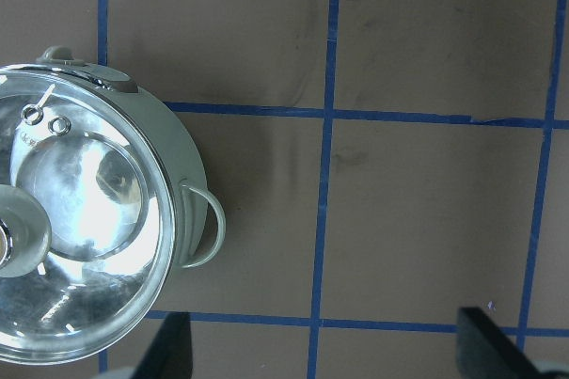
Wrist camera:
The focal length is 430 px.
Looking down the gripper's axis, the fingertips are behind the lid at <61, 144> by 259 millimetres.
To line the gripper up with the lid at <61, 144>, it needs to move 228 millimetres to the left.
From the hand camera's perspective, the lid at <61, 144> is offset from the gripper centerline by 48 millimetres up.
